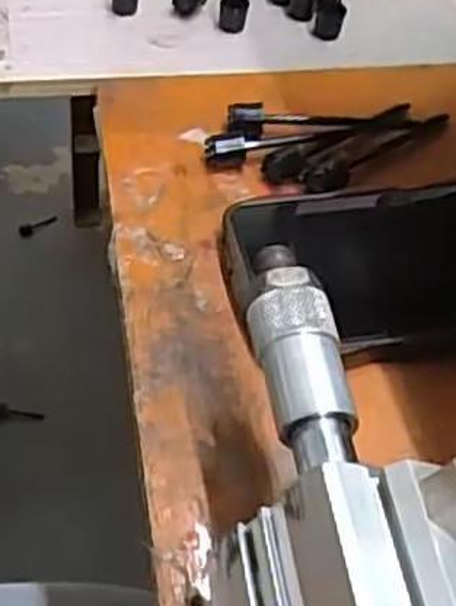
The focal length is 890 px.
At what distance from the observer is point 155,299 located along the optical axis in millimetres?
348

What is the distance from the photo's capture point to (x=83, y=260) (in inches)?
50.37

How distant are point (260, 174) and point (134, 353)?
0.350 feet

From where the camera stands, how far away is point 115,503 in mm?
1032

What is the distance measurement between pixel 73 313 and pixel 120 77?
80.4 centimetres

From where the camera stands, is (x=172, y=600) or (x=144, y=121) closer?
(x=172, y=600)

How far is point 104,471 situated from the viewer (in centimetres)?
105.1

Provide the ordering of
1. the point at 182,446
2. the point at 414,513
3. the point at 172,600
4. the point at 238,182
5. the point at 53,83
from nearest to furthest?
the point at 414,513 < the point at 172,600 < the point at 182,446 < the point at 238,182 < the point at 53,83

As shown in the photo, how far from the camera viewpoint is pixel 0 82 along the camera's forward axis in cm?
42.6

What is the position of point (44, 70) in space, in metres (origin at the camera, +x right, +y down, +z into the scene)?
(-0.091, -0.115, 0.428)

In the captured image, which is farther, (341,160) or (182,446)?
(341,160)

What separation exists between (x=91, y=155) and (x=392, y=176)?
875 millimetres

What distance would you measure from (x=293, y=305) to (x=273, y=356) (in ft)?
0.053

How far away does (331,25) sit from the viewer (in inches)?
18.41

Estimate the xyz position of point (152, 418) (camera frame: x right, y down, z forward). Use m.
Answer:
(-0.027, 0.040, 0.316)

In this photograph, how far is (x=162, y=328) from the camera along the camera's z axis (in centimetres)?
34.0

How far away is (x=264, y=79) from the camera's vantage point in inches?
17.27

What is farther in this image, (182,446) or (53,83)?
(53,83)

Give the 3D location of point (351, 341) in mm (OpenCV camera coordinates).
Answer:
(44, 13, 333)

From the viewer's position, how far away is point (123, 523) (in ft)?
3.351

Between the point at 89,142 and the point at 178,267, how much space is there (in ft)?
2.873

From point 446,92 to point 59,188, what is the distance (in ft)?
3.152

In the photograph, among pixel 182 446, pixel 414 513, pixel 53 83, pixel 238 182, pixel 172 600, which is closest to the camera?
pixel 414 513
